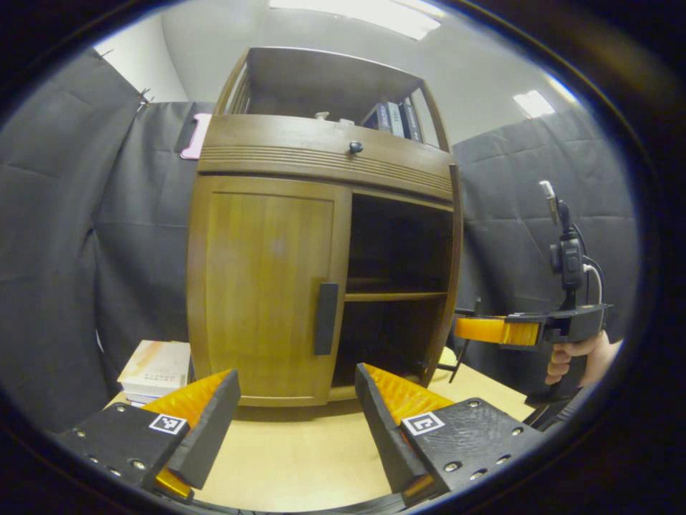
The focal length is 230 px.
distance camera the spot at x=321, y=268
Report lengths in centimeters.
40.5
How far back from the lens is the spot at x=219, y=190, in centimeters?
33.4
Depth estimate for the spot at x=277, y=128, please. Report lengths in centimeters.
36.9
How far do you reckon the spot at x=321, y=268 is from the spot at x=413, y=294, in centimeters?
22.8
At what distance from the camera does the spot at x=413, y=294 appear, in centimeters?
49.4
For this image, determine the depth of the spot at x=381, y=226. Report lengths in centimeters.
85.4
